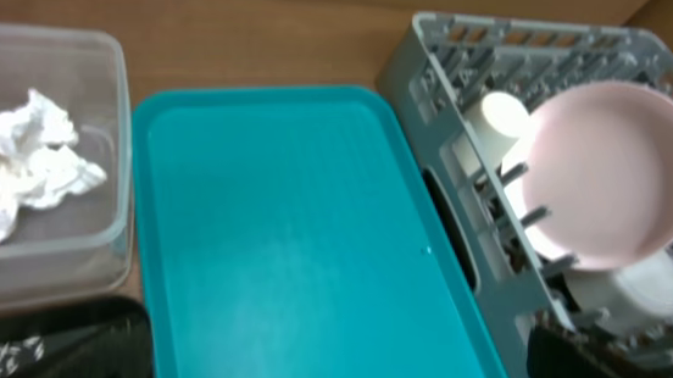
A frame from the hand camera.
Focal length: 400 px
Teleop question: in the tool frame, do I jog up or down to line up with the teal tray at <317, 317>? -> In the tool frame, pointing straight at the teal tray at <317, 317> requires the gripper to move down.
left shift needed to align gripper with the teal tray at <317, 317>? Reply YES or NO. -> YES.
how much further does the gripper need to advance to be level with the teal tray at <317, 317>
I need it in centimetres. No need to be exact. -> The teal tray at <317, 317> lies ahead of the gripper tips, along the gripper axis, by 21cm.
